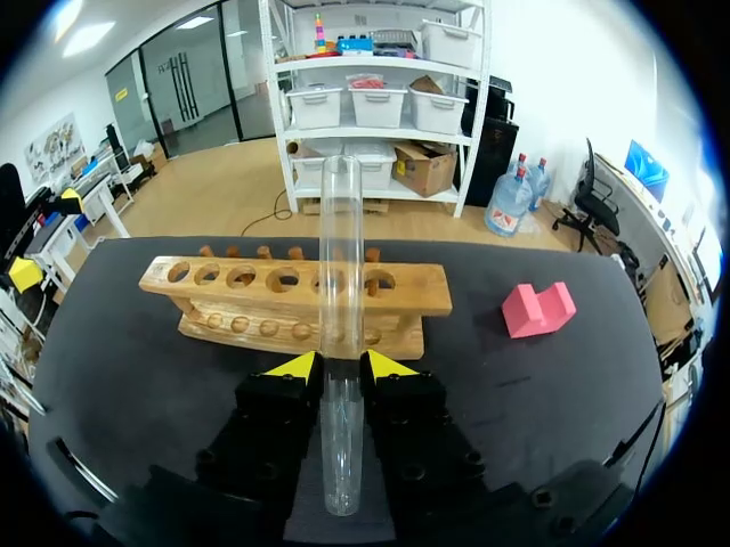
- Compute the depth of the spot at pixel (307, 148) in camera coordinates. Measure in inches. No need to be exact.
= 54
- what is distance of the spot at pixel (452, 203) to the camera
Measure in inches. No need to be exact.
= 63
- the camera and the spot at pixel (461, 97) more than 20 inches apart? (yes/no)
= yes
- Which has the larger depth value, the spot at pixel (512, 179) or the spot at pixel (355, 442)?
= spot at pixel (512, 179)
- What distance separates the spot at pixel (532, 325) from the camera? Measure in inches. No need to be exact.
= 7
